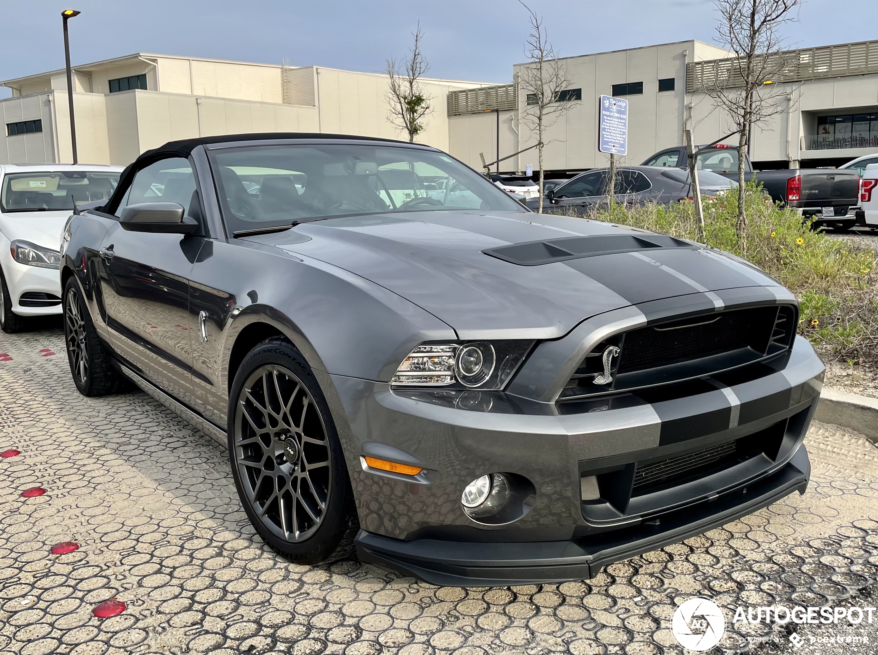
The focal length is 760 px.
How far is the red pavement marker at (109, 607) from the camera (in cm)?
237.3
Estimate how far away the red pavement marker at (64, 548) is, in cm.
279.3
